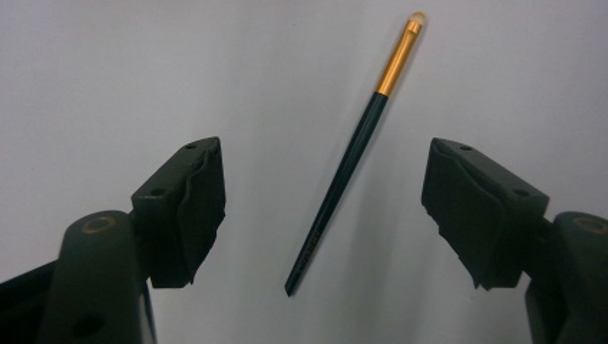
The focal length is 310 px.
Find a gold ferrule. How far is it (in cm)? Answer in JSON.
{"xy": [412, 29], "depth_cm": 14.4}
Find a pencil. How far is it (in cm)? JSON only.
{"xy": [362, 135], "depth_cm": 15.1}
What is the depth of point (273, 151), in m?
0.164
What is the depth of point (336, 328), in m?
0.157
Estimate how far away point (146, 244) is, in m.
0.075
